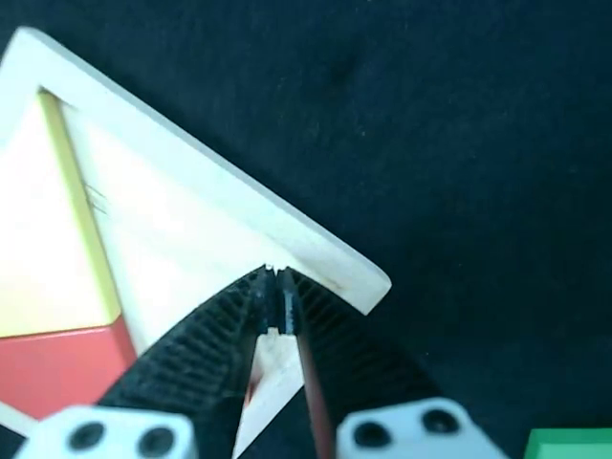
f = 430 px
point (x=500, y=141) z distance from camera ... 5 inches.
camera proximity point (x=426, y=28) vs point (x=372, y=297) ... Point (x=426, y=28).
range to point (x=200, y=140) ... 5 inches.
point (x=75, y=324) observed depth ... 5 inches.
